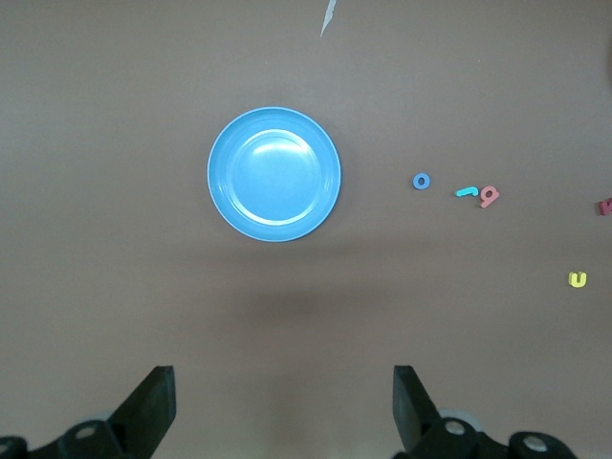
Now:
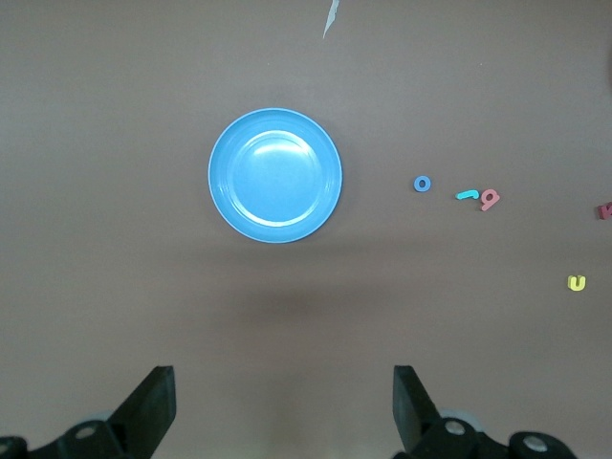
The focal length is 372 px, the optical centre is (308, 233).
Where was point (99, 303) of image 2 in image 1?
[100, 303]
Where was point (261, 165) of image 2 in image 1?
[260, 164]
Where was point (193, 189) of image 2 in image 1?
[193, 189]
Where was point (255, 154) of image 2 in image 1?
[254, 153]
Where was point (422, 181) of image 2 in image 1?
[421, 178]
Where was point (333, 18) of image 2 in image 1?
[330, 17]
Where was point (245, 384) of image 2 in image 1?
[246, 383]
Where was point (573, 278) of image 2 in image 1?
[574, 275]
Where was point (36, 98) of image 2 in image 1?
[36, 99]
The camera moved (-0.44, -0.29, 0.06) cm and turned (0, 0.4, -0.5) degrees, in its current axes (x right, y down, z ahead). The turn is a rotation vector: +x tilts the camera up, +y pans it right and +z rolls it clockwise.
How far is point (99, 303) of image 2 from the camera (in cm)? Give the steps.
In image 1: (100, 303)
Lens distortion: small
Corrected for the turn = (100, 303) rotated by (0, -0.4, 0.5) degrees = (96, 301)
Disparity in x = 96 - 99 = -3 px, too small to triangulate
Depth ≈ 60.8 cm
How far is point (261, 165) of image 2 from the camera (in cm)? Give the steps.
In image 1: (260, 164)
Lens distortion: small
Corrected for the turn = (260, 164) rotated by (0, -0.4, 0.5) degrees = (258, 164)
Disparity in x = 258 - 261 = -3 px, too small to triangulate
Depth ≈ 56.2 cm
